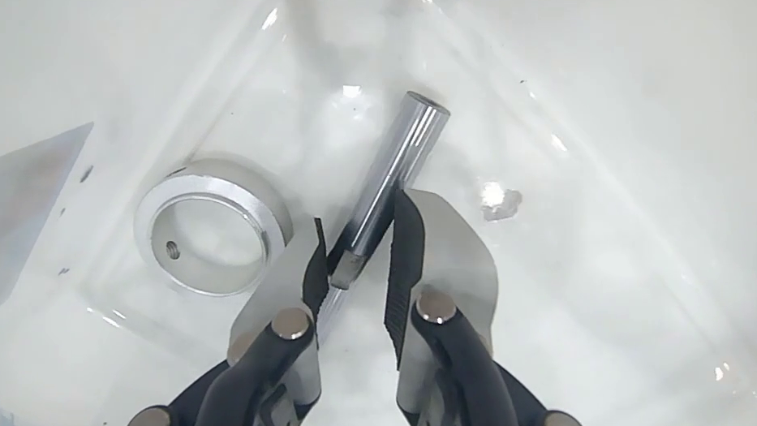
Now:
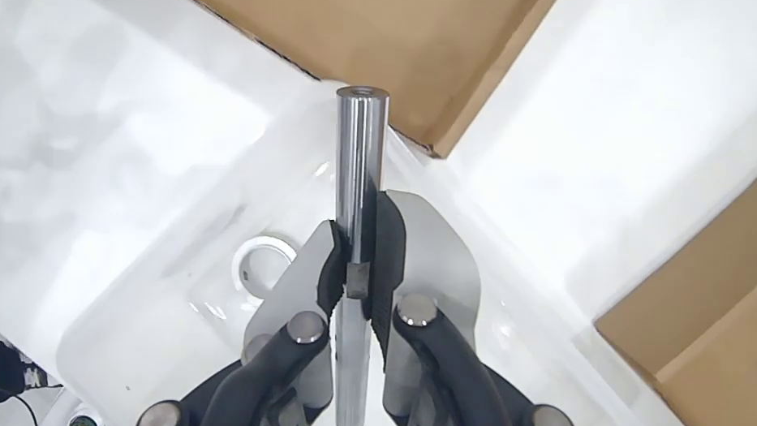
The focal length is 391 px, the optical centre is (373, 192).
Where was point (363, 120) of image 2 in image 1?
moved
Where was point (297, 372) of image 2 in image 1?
on the gripper
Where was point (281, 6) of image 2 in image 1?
out of view
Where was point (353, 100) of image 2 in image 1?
moved
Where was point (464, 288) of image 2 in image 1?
moved
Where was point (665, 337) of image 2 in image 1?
out of view
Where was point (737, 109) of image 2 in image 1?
out of view
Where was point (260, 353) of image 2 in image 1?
on the gripper
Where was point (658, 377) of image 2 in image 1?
out of view
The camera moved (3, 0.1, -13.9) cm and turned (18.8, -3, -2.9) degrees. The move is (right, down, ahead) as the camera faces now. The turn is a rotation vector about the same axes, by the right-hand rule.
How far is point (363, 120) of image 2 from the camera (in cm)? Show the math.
Same point in image 1: it moved, so can't triangulate
Depth by eye ≈ 11.0 cm
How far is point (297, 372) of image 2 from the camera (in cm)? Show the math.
Same point in image 1: it moves with the camera, so can't triangulate
Depth by eye ≈ 7.9 cm
